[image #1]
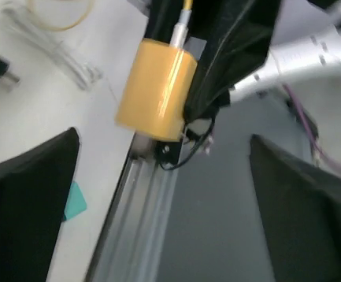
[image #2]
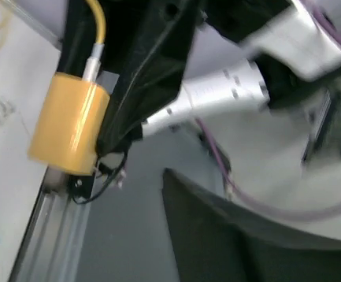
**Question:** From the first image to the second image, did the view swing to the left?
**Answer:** no

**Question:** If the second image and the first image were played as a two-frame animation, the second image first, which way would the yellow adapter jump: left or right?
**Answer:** right

